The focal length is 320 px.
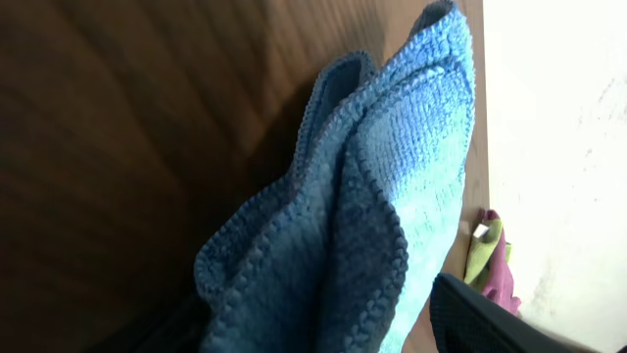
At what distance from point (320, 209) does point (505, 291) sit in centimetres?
52.4

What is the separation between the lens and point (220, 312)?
65 millimetres

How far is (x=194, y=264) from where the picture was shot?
3.34 inches

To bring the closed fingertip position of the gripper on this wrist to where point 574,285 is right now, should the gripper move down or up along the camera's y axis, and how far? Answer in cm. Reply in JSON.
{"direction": "down", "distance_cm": 25.4}

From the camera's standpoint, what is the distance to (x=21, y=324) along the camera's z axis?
2.39 inches

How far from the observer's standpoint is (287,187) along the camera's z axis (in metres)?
0.09

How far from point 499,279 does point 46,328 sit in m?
0.54

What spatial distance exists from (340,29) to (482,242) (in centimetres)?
46.6

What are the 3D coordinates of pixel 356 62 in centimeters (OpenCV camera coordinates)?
(1.4, -3.9, 10.9)

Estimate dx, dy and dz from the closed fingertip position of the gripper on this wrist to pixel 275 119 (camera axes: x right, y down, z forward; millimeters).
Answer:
(-13, -53, 12)

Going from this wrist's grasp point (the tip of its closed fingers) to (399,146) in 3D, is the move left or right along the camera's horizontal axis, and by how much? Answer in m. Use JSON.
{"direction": "right", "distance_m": 0.025}

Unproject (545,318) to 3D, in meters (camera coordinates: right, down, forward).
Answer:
(0.795, 0.489, 1.093)

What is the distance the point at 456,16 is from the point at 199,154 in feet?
0.26

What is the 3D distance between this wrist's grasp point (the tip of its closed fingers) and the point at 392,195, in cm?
3.7

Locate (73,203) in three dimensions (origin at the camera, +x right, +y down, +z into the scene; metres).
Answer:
(-0.050, 0.005, 0.064)

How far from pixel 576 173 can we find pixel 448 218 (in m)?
0.55

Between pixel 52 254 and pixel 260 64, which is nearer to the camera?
pixel 52 254

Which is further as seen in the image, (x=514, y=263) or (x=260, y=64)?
(x=514, y=263)

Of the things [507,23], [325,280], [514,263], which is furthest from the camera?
[514,263]

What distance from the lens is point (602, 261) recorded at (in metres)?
0.70

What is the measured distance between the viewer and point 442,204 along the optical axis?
4.77 inches

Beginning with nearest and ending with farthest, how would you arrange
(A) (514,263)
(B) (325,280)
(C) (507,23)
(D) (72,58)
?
(D) (72,58), (B) (325,280), (C) (507,23), (A) (514,263)

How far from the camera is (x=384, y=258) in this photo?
0.234ft

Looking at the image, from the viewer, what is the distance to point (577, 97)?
0.42 metres

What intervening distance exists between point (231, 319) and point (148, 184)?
37mm

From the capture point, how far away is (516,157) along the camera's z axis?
1.780 ft

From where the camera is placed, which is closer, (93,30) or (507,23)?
(93,30)
